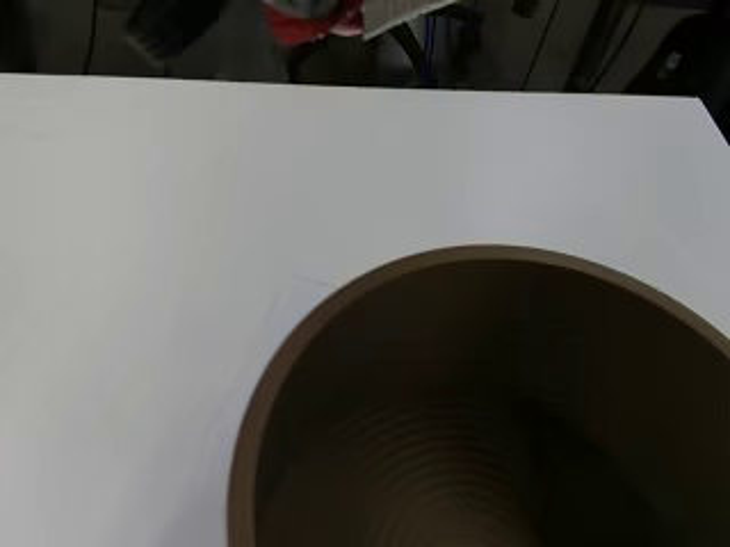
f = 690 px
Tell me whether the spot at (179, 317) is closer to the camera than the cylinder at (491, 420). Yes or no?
No
